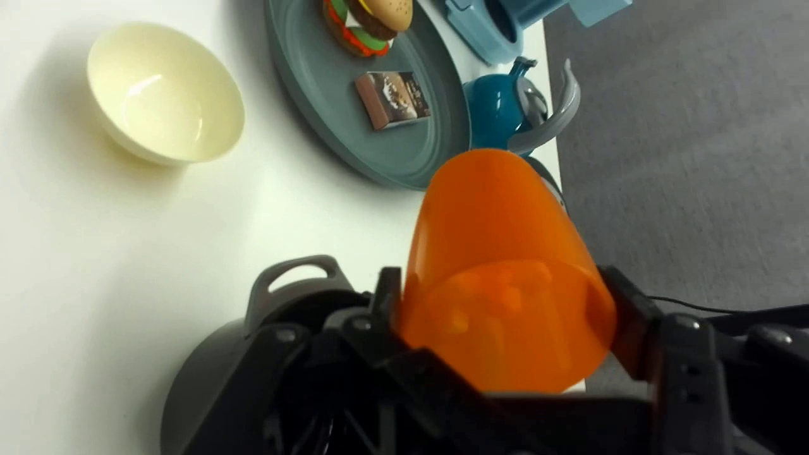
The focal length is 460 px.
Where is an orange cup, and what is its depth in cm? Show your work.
Position in the image: (486, 208)
Edge pixels: (408, 264), (602, 278)
Size in pixels = sqrt((602 - 408)^2 + (278 - 264)^2) = 195 px
Physical size: about 6.3 cm
Depth = focal length * physical size / size in pixels = 460 * 6.3 / 195 = 14.9 cm
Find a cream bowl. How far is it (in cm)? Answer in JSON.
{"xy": [165, 95], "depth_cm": 26.4}
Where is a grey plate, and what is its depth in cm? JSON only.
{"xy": [411, 148], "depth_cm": 44.6}
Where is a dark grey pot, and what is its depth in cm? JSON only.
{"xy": [208, 373], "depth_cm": 23.4}
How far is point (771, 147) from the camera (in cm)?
95.5
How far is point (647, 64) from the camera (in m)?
1.19
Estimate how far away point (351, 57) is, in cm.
42.1
